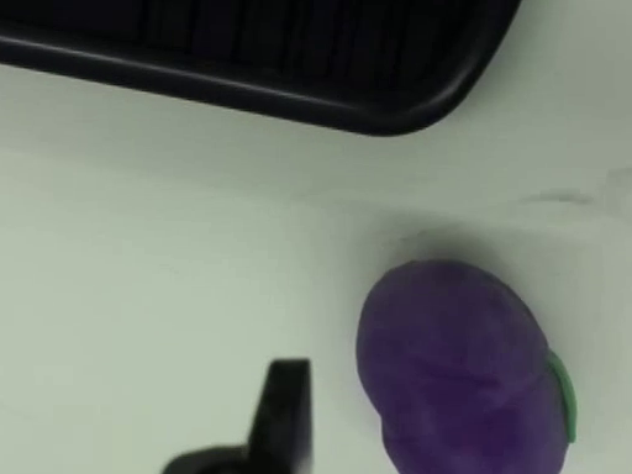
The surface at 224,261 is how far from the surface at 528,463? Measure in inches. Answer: 5.4 inches
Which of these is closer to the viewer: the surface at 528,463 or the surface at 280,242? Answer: the surface at 528,463
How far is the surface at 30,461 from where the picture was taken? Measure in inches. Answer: 14.1 inches
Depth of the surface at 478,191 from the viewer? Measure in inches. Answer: 13.1 inches
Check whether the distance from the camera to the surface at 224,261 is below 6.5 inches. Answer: nope
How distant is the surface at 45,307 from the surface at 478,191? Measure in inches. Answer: 6.7 inches
